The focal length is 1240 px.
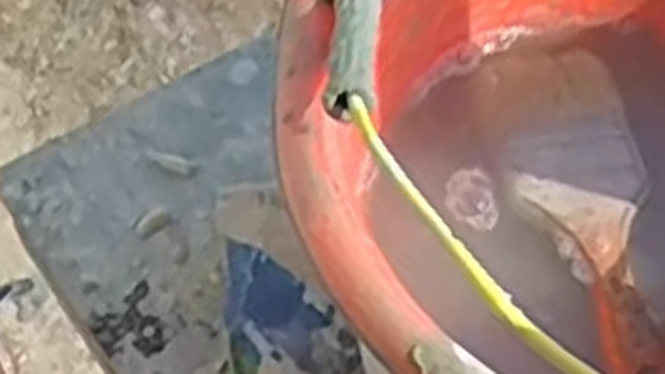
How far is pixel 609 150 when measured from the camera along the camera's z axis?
544mm

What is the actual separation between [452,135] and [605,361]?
126 mm

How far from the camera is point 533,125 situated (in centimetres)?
54.7

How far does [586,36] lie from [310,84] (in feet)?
0.698

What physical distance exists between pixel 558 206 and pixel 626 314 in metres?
0.061

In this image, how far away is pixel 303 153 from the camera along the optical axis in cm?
42.7

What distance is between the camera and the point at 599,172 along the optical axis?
1.760ft

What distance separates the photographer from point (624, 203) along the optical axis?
53.3 centimetres

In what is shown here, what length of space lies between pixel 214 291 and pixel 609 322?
220 mm

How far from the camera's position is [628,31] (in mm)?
595

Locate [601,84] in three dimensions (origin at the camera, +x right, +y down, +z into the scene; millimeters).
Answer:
(125, -48, 579)

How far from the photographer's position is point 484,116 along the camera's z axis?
0.558 meters

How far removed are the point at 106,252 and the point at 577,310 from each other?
261 mm

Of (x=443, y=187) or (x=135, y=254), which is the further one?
(x=135, y=254)

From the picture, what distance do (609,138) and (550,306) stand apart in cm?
8.9

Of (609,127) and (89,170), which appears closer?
(609,127)

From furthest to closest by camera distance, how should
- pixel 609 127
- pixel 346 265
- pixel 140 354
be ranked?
1. pixel 140 354
2. pixel 609 127
3. pixel 346 265

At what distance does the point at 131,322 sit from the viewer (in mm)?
627

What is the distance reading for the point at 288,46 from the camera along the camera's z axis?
453 millimetres

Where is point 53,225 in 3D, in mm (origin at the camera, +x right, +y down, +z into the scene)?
(-146, 20, 657)

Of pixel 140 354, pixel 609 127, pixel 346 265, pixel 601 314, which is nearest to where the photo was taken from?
pixel 346 265

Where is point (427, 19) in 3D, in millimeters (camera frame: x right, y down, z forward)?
(42, -73, 550)
